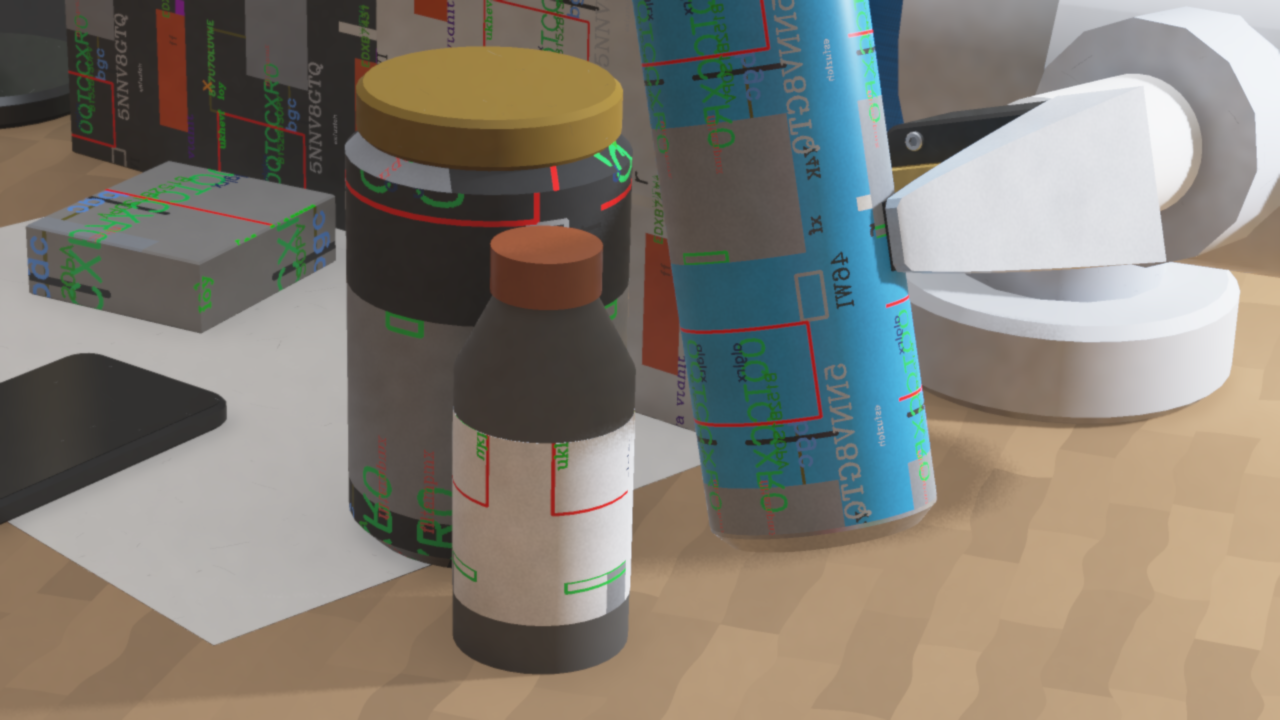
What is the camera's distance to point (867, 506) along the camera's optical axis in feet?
2.17

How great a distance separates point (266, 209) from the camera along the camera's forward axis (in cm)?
107.6

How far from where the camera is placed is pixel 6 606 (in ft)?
2.75

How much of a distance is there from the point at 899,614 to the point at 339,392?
23.2 centimetres

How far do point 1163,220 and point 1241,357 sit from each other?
20.9 centimetres

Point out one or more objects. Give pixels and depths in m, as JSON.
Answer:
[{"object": "box", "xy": [181, 245], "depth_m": 1.039}]

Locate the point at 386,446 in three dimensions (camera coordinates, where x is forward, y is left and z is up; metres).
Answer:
(0.857, 0.074, -0.025)

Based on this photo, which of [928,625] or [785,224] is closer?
[785,224]

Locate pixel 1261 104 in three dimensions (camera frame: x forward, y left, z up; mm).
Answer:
(831, -175, 72)

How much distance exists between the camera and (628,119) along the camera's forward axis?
3.098 feet

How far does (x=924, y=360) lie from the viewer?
3.264 ft

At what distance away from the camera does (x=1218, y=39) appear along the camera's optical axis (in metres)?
0.84

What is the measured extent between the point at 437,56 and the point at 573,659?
18.6 centimetres

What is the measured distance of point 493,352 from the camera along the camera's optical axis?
78.5 cm

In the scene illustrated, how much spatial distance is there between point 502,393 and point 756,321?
14.1 cm

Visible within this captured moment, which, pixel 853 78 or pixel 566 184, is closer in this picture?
pixel 853 78

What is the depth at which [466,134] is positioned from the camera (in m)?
0.81

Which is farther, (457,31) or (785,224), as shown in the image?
(457,31)
